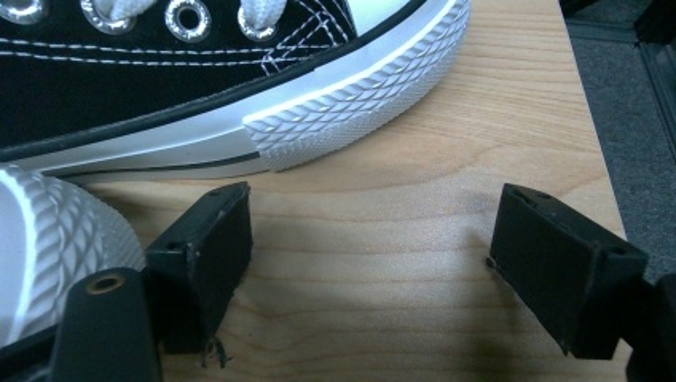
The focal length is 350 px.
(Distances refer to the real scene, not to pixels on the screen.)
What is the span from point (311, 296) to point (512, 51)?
5.14 inches

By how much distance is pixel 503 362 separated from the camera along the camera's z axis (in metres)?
0.09

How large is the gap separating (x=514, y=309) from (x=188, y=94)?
106 millimetres

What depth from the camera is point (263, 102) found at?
0.09 metres

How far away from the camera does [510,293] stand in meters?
0.10

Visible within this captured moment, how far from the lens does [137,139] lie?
0.296ft

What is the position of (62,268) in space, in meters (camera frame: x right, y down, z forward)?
(-0.051, 0.015, 0.064)

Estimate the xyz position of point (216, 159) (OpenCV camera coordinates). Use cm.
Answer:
(-3.5, -0.9, 10.0)

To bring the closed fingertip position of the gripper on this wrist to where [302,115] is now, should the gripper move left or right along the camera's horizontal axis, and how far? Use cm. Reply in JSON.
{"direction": "left", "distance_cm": 1.8}

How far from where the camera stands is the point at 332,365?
0.09 meters

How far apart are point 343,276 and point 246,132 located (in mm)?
50

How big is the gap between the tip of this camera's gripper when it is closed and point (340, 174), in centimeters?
1.6

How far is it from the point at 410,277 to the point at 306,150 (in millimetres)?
50

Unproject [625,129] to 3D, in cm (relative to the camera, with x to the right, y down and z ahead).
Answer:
(75.8, -16.0, 90.3)

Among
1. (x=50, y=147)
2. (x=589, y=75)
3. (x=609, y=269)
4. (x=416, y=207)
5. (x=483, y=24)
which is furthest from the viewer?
(x=589, y=75)

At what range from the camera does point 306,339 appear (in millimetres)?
95

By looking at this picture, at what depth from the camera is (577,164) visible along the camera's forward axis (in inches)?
4.74

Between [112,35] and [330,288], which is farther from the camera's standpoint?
[330,288]

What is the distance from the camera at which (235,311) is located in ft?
0.32

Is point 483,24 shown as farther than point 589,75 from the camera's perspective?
No

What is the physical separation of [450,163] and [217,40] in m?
0.08

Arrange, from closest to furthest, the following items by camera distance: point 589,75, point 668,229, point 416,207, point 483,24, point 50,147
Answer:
1. point 50,147
2. point 416,207
3. point 483,24
4. point 668,229
5. point 589,75

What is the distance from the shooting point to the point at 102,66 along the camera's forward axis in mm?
79

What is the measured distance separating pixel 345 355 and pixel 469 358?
0.03 metres

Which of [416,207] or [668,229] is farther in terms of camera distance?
[668,229]

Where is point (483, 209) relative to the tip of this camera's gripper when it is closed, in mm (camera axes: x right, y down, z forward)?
(39, 0, 0)

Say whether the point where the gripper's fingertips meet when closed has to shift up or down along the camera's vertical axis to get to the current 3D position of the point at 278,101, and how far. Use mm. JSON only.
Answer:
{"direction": "up", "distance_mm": 30}
